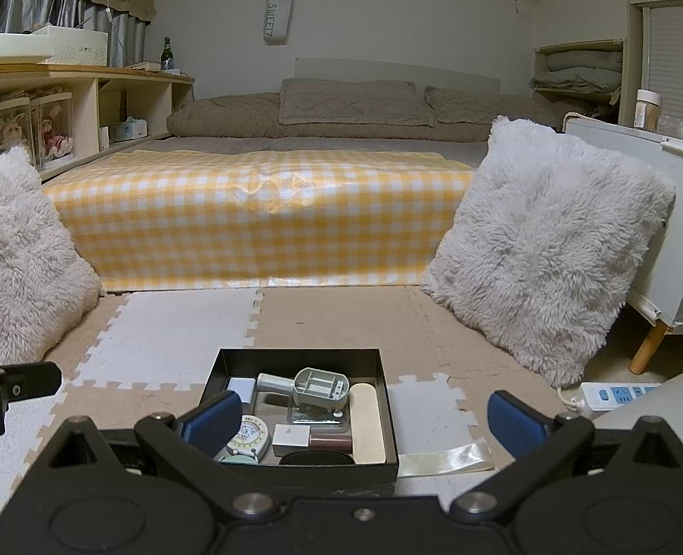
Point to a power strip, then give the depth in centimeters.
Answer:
(616,396), 40.8 centimeters

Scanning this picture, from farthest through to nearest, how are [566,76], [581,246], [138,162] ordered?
[566,76] > [138,162] > [581,246]

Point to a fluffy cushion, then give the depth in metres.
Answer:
[544,261], 0.477 metres

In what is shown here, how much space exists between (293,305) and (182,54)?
185.6 cm

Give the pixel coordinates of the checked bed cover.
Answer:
[257,220]

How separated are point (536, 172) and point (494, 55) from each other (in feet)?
6.15

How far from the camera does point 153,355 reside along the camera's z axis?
54.1 cm

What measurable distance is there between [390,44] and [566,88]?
3.223 ft

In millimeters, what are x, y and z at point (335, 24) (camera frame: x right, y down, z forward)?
(-57, -1374, 1742)

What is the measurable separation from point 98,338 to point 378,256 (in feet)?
1.81

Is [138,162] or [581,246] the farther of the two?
[138,162]

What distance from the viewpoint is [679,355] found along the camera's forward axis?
51.2 centimetres

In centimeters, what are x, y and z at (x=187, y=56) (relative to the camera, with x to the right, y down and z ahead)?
(-87.5, -123.3, 174.1)

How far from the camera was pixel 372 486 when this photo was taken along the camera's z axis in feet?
1.02

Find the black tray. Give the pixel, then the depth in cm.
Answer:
[298,354], 45.4 cm

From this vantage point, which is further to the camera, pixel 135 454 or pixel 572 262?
pixel 572 262

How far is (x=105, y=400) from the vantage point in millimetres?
440

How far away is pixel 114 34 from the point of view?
1.33 m

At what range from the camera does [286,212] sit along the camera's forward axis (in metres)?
0.66

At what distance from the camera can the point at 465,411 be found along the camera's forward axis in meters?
0.44

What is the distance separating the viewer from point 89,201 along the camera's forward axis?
62.0 cm
